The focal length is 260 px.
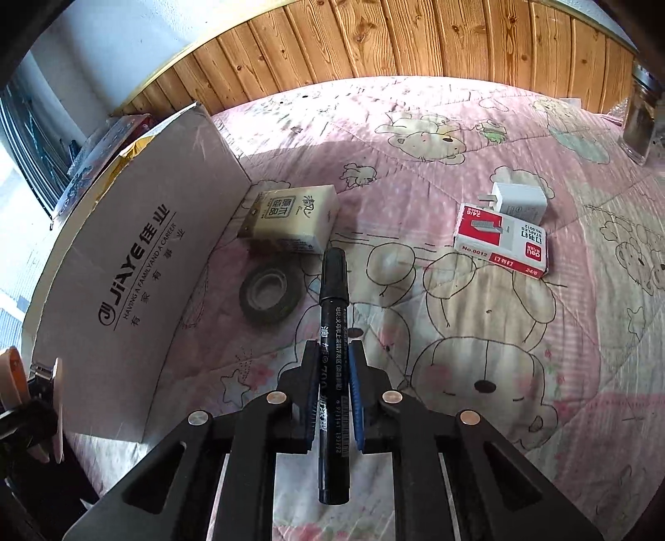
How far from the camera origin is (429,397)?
122 millimetres

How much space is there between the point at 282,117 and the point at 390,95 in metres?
0.178

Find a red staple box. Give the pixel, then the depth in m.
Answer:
(501, 239), 0.138 m

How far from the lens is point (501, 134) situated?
20.9 cm

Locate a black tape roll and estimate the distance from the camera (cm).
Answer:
[268,294], 18.2 cm

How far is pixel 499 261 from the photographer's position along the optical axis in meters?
0.140

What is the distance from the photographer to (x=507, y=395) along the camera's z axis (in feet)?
0.353

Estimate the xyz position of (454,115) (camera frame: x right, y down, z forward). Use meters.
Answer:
(0.155, -0.212, 0.246)

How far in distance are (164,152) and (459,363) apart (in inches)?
9.99

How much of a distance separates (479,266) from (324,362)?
0.118m

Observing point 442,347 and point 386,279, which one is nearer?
point 442,347

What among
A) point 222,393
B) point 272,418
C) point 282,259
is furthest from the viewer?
point 282,259

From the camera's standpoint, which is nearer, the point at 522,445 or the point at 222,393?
the point at 522,445

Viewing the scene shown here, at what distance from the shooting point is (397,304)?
155mm

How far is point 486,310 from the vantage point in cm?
13.5

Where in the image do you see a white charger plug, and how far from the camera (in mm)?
[520,200], 136 mm

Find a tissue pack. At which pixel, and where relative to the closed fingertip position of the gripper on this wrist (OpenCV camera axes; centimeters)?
[295,219], offset (-2.8, -8.3, 5.3)

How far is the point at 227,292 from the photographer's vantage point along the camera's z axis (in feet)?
0.649

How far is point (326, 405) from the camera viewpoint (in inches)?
4.01

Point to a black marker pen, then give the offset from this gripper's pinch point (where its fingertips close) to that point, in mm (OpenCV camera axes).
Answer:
[333,316], offset (-1, -20, -4)

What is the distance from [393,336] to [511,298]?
0.269 feet

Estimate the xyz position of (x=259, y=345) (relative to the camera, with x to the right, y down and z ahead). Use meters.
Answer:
(-0.050, 0.043, 0.167)
